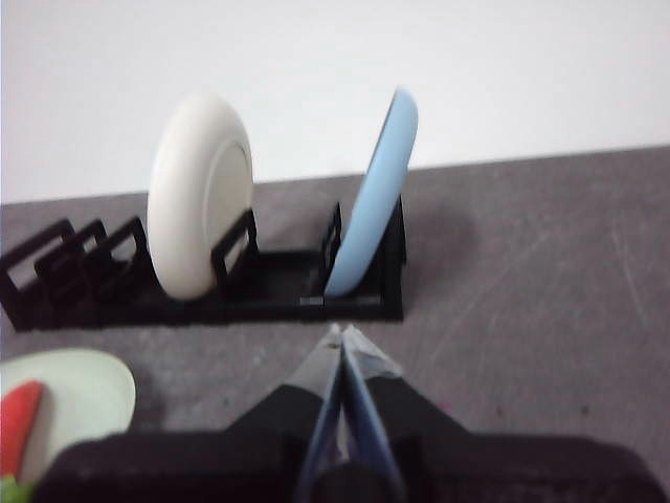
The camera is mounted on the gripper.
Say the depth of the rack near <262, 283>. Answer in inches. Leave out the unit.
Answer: 19.9
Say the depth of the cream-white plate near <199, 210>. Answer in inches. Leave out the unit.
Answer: 15.3
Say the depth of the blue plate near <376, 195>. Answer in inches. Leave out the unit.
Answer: 13.4
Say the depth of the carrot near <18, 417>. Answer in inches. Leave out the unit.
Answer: 13.6
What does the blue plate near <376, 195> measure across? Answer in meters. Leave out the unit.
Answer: 0.030
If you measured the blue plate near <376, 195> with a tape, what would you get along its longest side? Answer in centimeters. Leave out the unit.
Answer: 17.0
